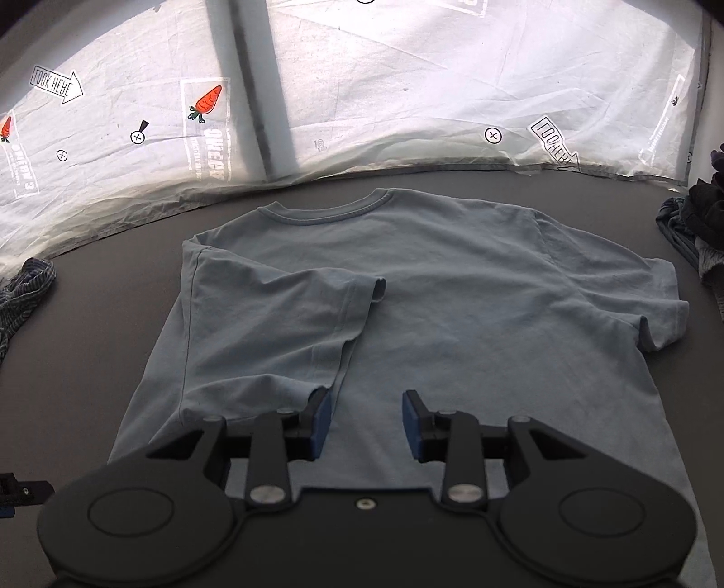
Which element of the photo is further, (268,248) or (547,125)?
(547,125)

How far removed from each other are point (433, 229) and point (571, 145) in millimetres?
361

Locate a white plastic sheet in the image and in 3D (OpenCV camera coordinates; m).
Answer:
[407, 91], at (0.054, -0.318, 0.402)

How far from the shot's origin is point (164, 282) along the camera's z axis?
0.370 m

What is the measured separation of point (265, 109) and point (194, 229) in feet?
0.677

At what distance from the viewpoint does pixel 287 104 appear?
0.402 m

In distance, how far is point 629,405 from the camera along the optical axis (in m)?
0.214

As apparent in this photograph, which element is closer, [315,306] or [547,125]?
[315,306]

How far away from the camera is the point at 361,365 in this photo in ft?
0.875

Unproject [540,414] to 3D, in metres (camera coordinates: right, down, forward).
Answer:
(0.129, 0.076, 0.224)

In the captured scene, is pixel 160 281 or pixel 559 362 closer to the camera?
pixel 559 362

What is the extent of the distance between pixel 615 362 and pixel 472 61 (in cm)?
43.0

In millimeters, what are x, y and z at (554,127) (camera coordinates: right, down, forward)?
(315, -317, 445)

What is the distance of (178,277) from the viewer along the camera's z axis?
0.375 m

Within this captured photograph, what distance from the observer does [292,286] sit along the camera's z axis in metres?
0.310

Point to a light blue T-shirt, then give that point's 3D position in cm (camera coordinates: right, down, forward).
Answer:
(453,294), at (7.8, -1.8, 31.0)

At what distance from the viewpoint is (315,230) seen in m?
0.399

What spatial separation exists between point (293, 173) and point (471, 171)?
0.284 metres

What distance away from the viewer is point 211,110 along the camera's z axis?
395 millimetres
